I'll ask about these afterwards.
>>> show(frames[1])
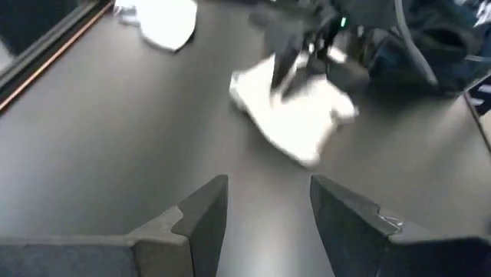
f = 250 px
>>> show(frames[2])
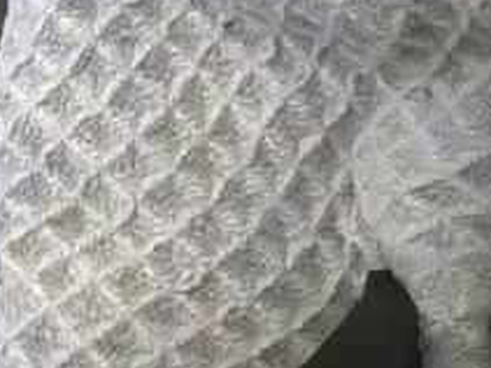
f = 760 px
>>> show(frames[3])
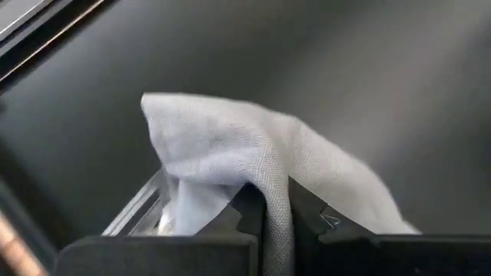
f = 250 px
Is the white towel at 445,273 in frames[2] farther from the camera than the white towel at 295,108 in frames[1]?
No.
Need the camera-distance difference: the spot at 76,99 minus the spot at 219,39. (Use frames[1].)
Approx. -122 mm.
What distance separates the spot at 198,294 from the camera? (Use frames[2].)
Approx. 92 mm.
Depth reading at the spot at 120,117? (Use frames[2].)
Approx. 102 mm.
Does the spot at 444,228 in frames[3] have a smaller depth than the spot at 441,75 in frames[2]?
No.
